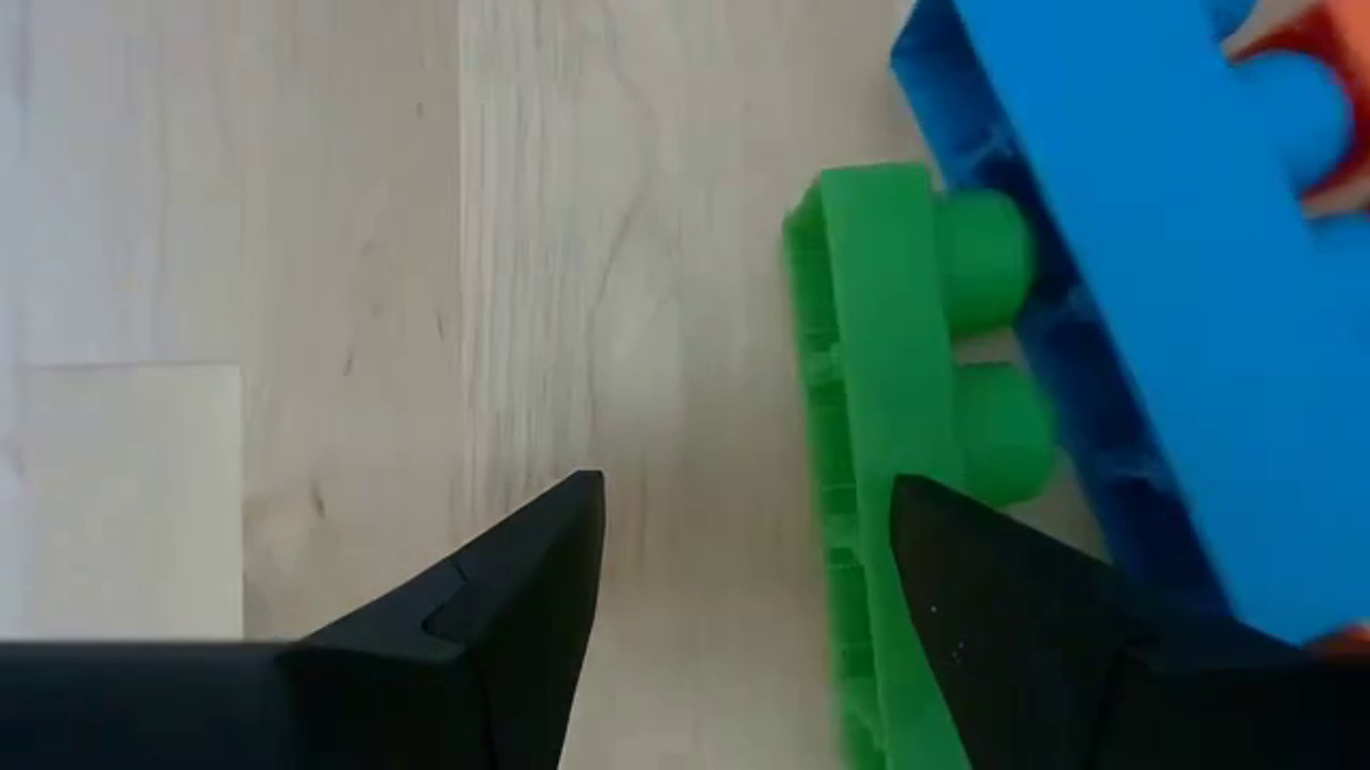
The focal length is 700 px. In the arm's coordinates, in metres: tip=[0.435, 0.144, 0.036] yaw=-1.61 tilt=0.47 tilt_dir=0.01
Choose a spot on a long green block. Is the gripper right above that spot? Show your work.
Long green block: pixel (870, 471)
Going straight down, the gripper lands at: (745, 505)
Error right in the image: about 0.018 m
Error up in the image: about 0.007 m
Image right, in the arm's axes = (cos(yaw), sin(yaw)) = (cos(-1.61), sin(-1.61)) = (-0.039, -0.999)
Image up, in the arm's axes = (-sin(yaw), cos(yaw)) = (0.999, -0.039)
Move = error right * image right + error up * image up = 0.018 * (-0.039, -0.999) + 0.007 * (0.999, -0.039) = (0.006, -0.018) m
Goal = tip + move = (0.435, 0.144) + (0.006, -0.018) = (0.441, 0.126) m
Distance to move = sqrt(0.006^2 + (-0.018)^2) = 0.019 m
Lined up (within 0.02 m)? 0.019 < 0.02, so yes
